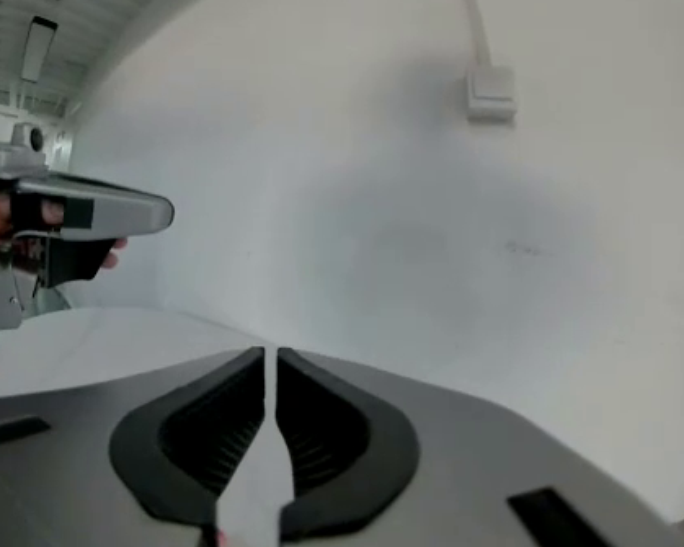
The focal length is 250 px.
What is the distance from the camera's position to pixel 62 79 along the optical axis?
3.510ft

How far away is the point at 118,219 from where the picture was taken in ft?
0.383

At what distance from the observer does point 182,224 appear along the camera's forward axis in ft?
2.339

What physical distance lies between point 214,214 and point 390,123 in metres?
0.539

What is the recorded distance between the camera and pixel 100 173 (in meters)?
0.987

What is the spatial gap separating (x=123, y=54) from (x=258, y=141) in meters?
1.664

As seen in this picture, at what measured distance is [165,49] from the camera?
0.668 m

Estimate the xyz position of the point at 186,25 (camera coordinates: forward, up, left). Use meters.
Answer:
(0.605, 1.084, 0.611)

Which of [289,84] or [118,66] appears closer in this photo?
[289,84]

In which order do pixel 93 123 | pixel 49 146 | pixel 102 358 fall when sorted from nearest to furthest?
pixel 102 358 → pixel 93 123 → pixel 49 146

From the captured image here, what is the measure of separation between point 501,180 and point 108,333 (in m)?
0.922

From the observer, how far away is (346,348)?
56.4 cm

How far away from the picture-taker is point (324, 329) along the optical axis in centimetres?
57.6

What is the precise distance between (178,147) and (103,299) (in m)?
1.124

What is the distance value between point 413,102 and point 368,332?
1.574ft

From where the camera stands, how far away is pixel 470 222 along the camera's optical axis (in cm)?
44.4

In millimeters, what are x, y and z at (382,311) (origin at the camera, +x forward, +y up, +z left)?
(523, -76, -84)

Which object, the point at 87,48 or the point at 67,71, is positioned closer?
the point at 87,48

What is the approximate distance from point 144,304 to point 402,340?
102.0 centimetres

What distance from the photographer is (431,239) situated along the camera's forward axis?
471 mm

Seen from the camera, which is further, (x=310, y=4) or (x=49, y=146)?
(x=49, y=146)

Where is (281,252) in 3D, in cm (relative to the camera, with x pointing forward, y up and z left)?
(58.7, 5.0, 14.4)

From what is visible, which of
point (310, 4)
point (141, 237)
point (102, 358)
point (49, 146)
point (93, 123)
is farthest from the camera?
point (49, 146)
